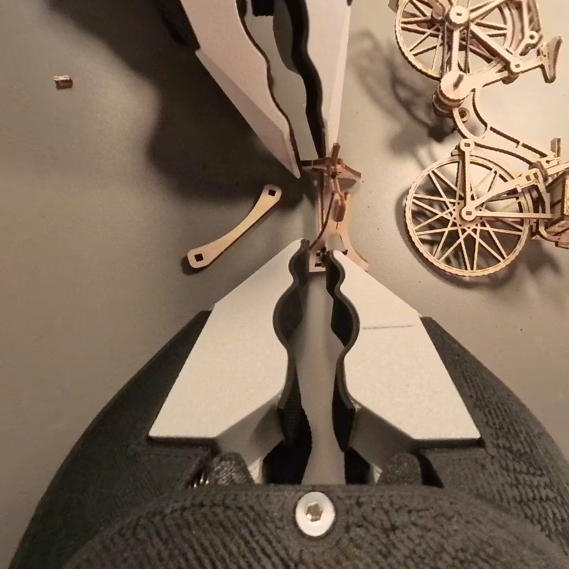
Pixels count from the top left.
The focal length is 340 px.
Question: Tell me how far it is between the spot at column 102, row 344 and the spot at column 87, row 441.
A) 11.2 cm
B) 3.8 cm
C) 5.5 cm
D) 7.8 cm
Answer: D) 7.8 cm

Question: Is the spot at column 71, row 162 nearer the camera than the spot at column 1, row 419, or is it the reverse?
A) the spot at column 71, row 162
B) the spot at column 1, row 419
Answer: B) the spot at column 1, row 419

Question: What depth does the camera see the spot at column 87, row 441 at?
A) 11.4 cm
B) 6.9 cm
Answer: B) 6.9 cm

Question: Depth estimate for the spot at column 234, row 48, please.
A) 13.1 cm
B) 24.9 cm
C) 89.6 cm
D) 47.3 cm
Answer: A) 13.1 cm

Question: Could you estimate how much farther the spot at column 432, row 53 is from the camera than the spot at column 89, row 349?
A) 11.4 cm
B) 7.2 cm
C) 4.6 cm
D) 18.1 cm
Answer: B) 7.2 cm

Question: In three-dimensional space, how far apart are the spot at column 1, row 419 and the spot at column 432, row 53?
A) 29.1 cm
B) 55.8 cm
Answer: A) 29.1 cm

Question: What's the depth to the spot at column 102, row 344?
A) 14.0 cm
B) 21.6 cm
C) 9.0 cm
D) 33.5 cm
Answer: A) 14.0 cm

